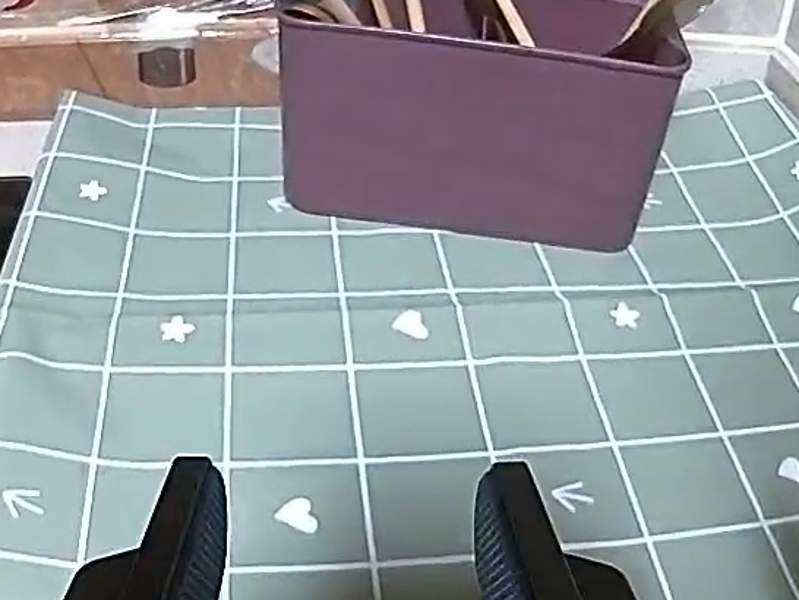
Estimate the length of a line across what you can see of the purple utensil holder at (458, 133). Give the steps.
Actual size ≈ 17.9 cm
Edge pixels: (279, 75), (668, 126)
Size in pixels = √((668 - 279)² + (126 - 75)²) = 392 px
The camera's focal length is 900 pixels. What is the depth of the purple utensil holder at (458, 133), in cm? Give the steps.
Depth = focal length · actual size / size in pixels = 900 · 17.9 / 392 = 41.1 cm
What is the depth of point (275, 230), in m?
0.438
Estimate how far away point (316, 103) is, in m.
0.412
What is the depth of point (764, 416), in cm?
34.7
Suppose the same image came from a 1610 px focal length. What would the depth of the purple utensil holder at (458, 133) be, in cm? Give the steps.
Depth = focal length · actual size / size in pixels = 1610 · 17.9 / 392 = 73.5 cm
